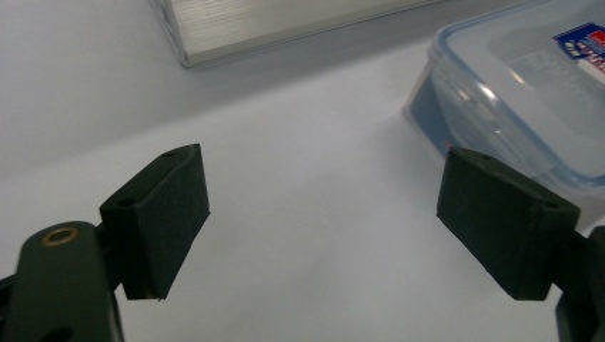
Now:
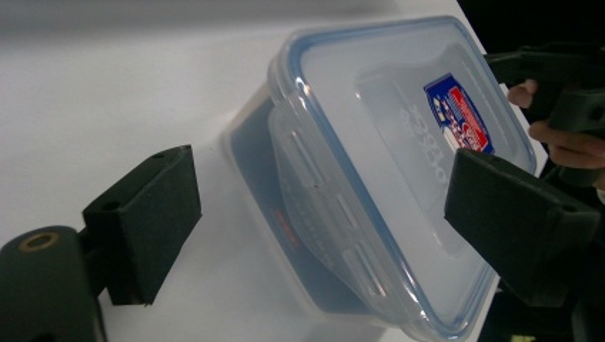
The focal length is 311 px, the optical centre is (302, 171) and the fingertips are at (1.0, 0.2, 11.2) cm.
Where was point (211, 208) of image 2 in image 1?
[392, 153]
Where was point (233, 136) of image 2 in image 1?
[410, 104]
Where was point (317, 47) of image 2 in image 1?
[457, 32]
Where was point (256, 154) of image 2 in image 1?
[427, 107]
